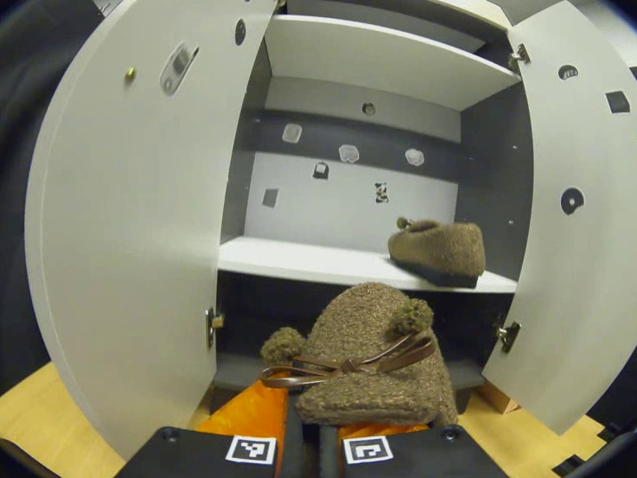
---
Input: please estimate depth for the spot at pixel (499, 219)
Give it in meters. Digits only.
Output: 0.466
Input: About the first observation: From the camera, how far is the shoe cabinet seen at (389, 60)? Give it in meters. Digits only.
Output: 0.443
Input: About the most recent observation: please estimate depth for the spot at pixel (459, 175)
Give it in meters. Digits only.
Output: 0.606
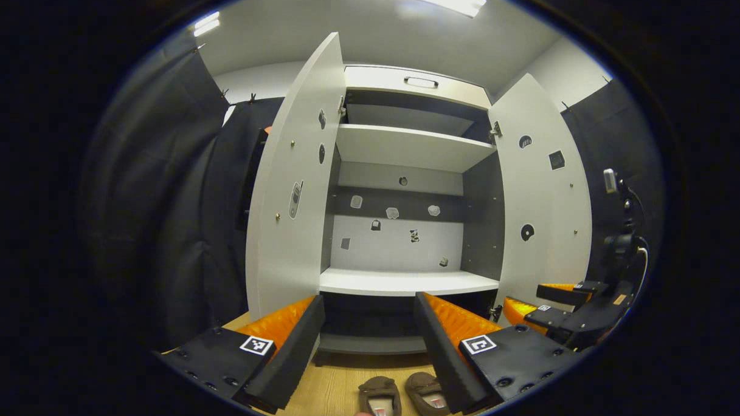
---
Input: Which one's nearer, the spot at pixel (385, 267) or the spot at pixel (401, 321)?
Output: spot at pixel (401, 321)
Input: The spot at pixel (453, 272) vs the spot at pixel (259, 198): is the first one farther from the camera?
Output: Yes
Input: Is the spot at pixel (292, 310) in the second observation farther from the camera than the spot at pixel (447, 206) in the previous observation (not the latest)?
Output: No
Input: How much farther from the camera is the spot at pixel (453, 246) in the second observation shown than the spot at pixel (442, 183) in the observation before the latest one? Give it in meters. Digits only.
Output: 0.114
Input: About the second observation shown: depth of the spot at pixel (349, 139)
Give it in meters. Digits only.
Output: 0.599
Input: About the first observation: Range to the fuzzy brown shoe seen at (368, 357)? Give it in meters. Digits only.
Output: 0.104
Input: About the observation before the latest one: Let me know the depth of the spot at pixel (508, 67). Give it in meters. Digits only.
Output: 0.376
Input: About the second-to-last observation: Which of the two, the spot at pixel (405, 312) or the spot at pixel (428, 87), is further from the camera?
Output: spot at pixel (428, 87)
